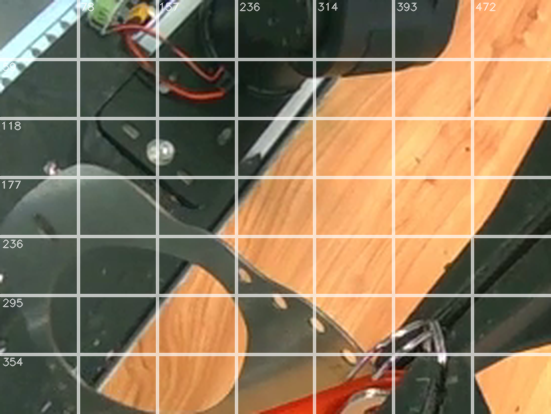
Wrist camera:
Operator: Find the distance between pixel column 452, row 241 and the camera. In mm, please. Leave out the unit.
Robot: 548
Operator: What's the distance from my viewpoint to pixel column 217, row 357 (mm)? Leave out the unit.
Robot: 463
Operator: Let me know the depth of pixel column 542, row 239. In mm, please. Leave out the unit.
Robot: 150
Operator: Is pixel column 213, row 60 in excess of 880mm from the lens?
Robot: nope
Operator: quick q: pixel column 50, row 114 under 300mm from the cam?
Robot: nope
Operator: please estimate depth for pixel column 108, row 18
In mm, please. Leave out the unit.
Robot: 464
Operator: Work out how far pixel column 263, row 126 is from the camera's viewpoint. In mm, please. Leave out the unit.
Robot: 497
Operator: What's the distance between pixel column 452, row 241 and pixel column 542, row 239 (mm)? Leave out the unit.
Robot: 404
